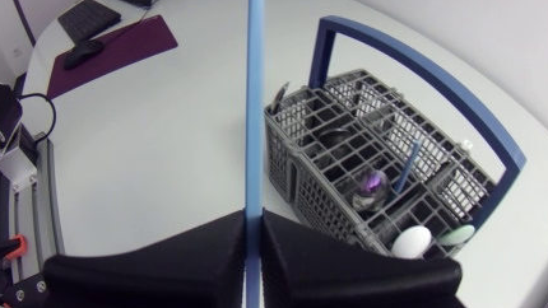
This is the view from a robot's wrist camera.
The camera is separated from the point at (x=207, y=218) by 0.34 metres.
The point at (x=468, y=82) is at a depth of 0.52 metres.
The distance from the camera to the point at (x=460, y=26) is 0.55 metres.
